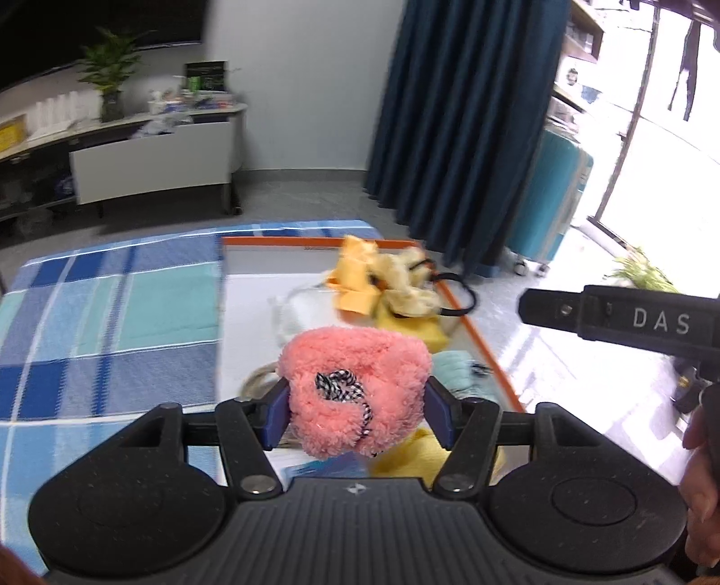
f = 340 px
farther of point column 480, row 116 and point column 151, row 405 = Point column 480, row 116
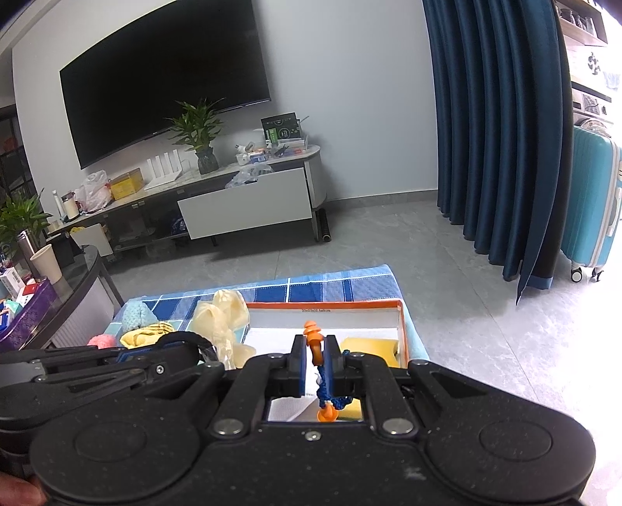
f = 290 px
farther of point column 301, row 210 and point column 174, row 230 = Point column 174, row 230
